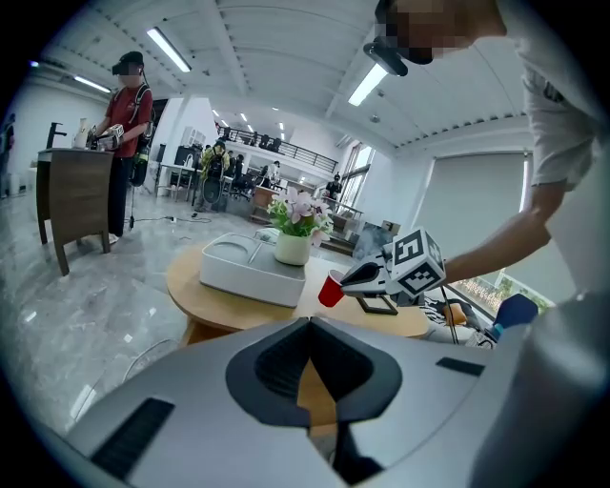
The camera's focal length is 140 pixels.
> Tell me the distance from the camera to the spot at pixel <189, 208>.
232 centimetres
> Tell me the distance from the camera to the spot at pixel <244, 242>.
41 centimetres
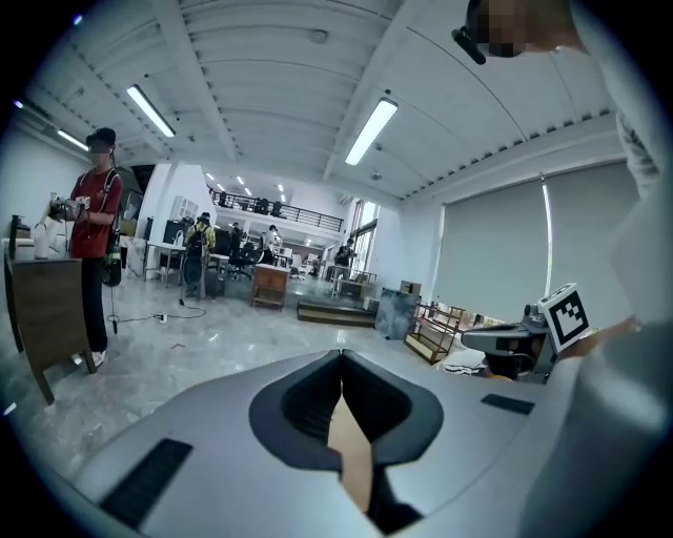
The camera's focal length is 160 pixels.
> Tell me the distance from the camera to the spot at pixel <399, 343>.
235 centimetres
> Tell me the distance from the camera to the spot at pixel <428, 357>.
178 centimetres
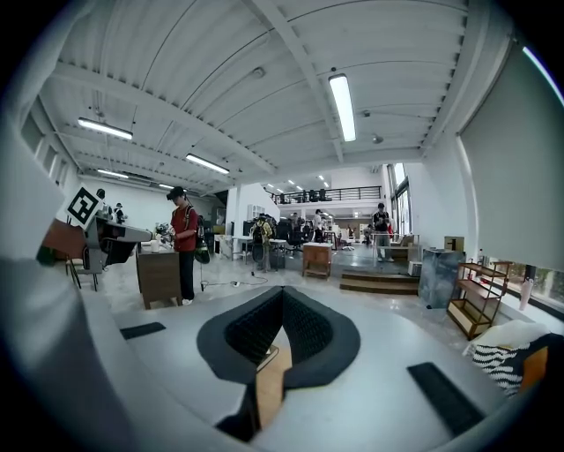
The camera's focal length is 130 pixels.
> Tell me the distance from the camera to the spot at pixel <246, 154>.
284 centimetres
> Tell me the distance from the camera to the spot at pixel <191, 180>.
463 centimetres
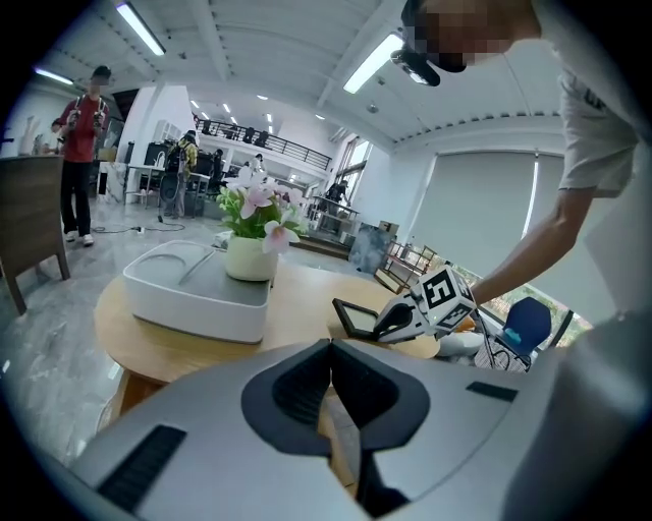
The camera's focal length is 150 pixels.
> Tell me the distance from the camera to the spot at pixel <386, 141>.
282 centimetres
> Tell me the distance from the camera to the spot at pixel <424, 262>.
220 centimetres
